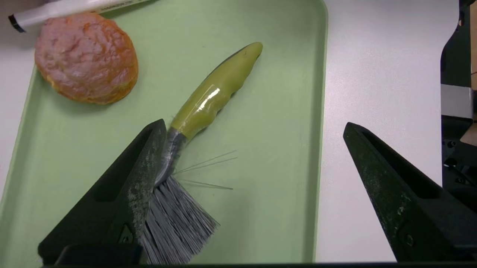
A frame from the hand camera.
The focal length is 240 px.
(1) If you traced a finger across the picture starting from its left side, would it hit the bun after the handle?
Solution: No.
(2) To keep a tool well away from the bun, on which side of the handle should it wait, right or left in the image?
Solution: Right.
